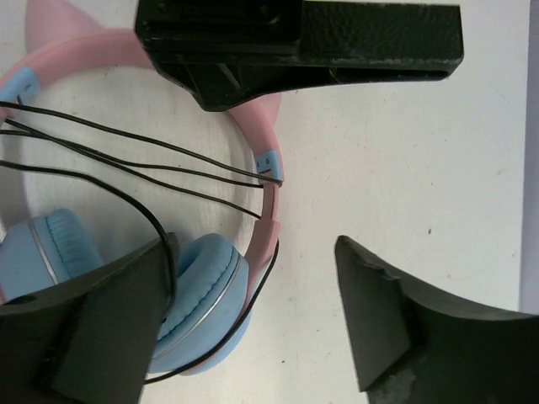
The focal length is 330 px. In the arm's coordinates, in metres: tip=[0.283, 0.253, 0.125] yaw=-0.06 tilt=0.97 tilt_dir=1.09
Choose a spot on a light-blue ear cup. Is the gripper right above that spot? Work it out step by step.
Light-blue ear cup: at (212, 268)
Where the gripper would land: (185, 223)
Gap right in the picture ~ -0.005 m, ignoring height (the point only appears right of the landing spot because of the viewpoint)
Gap up in the picture ~ -0.019 m
Picture right, in the arm's axes = (cos(yaw), sin(yaw)) = (cos(-0.06), sin(-0.06)) = (0.998, -0.060)
Picture up, in the arm's axes = (-sin(yaw), cos(yaw)) = (0.060, 0.998)
Move = gap right * picture right + gap up * picture up = -0.005 * (0.998, -0.060) + (-0.019) * (0.060, 0.998) = (-0.006, -0.019) m
Goal = tip + move = (0.283, 0.253) + (-0.006, -0.019) = (0.277, 0.234) m
Distance to move = sqrt((-0.006)**2 + (-0.019)**2) = 0.01992 m
Lined up (within 0.02 m)? 0.01992 < 0.02, so yes
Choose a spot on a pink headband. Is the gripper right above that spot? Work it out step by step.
Pink headband: at (72, 45)
Where the gripper would land: (185, 223)
Gap right in the picture ~ -0.072 m
Gap up in the picture ~ 0.102 m
Picture right, in the arm's axes = (cos(yaw), sin(yaw)) = (cos(-0.06), sin(-0.06)) = (0.998, -0.060)
Picture up, in the arm's axes = (-sin(yaw), cos(yaw)) = (0.060, 0.998)
Move = gap right * picture right + gap up * picture up = -0.072 * (0.998, -0.060) + 0.102 * (0.060, 0.998) = (-0.066, 0.106) m
Goal = tip + move = (0.283, 0.253) + (-0.066, 0.106) = (0.217, 0.359) m
Distance to move = sqrt((-0.066)**2 + 0.106**2) = 0.125 m
Lined up (within 0.02 m)? 0.125 >= 0.02, so no
